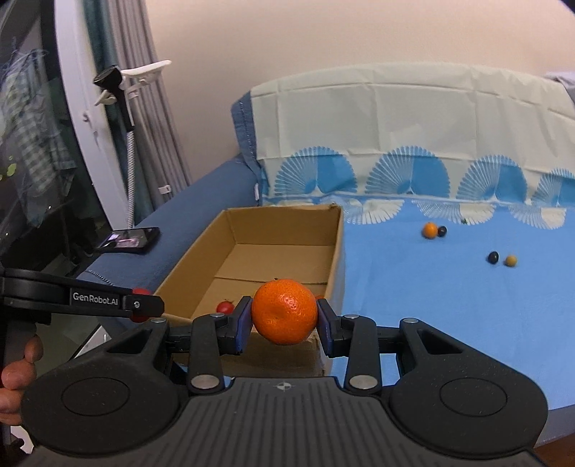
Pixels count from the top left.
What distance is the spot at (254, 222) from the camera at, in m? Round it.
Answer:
0.64m.
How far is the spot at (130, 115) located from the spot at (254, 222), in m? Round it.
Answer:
0.64m.
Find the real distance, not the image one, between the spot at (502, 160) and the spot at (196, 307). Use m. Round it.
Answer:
0.94m.
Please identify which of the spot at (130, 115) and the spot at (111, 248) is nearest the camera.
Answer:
The spot at (111, 248).
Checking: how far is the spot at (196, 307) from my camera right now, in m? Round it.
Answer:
0.52m.
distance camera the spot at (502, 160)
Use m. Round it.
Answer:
0.60m.
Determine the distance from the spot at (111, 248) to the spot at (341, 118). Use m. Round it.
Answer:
0.71m.
